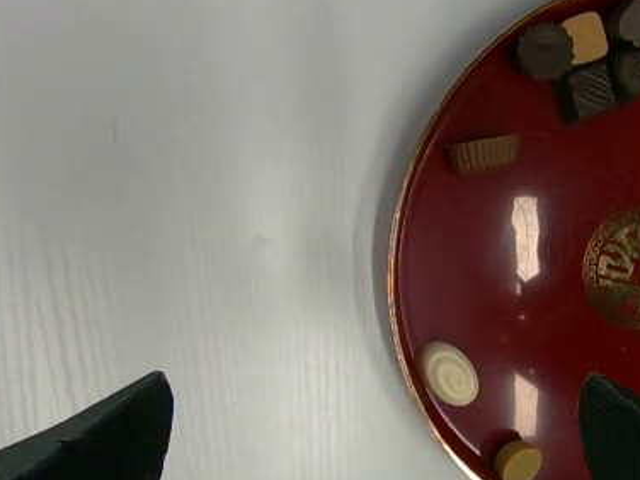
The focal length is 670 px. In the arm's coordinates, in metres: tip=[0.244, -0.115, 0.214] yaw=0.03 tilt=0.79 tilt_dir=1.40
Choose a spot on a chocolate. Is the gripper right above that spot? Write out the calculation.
Chocolate: at (545, 46)
Going straight down, the gripper lands at: (299, 305)
Gap right in the picture ≈ 0.120 m
Gap up in the picture ≈ 0.129 m
Picture right, in the arm's axes = (cos(yaw), sin(yaw)) = (cos(0.03), sin(0.03)) = (1.000, 0.030)
Picture up, in the arm's axes = (-sin(yaw), cos(yaw)) = (-0.030, 1.000)
Move = gap right × picture right + gap up × picture up = 0.120 × (1.000, 0.030) + 0.129 × (-0.030, 1.000) = (0.116, 0.133) m
Target = tip + move = (0.244, -0.115) + (0.116, 0.133) = (0.360, 0.018) m
Distance to move = √(0.116² + 0.133²) = 0.176 m
Lined up (within 0.02 m)? 0.176 ≥ 0.02, so no
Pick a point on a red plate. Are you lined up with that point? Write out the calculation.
Red plate: at (492, 262)
Going straight down, the gripper lands at: (299, 305)
Gap right in the picture ≈ 0.103 m
Gap up in the picture ≈ 0.022 m
Picture right, in the arm's axes = (cos(yaw), sin(yaw)) = (cos(0.03), sin(0.03)) = (1.000, 0.030)
Picture up, in the arm's axes = (-sin(yaw), cos(yaw)) = (-0.030, 1.000)
Move = gap right × picture right + gap up × picture up = 0.103 × (1.000, 0.030) + 0.022 × (-0.030, 1.000) = (0.102, 0.025) m
Target = tip + move = (0.244, -0.115) + (0.102, 0.025) = (0.346, -0.090) m
Distance to move = √(0.102² + 0.025²) = 0.105 m
Lined up (within 0.02 m)? 0.105 ≥ 0.02, so no
